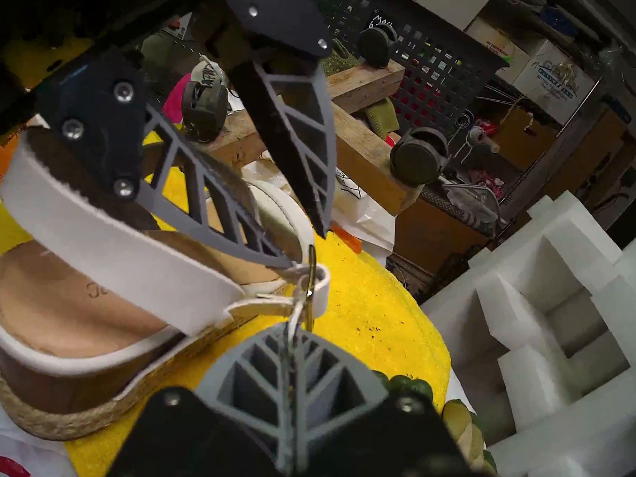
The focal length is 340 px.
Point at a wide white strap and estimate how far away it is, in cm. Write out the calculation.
Pixel: (140, 269)
Endpoints: (8, 170), (217, 320)
Apparent size = √((217 - 8)² + (320 - 170)²) = 257 px
True size ≈ 7.5 cm
Depth = focal length · true size / apparent size = 340 · 7.5 / 257 = 9.9 cm
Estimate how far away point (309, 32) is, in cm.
10.4
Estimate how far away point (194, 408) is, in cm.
6.9
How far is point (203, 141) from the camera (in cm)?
32.0
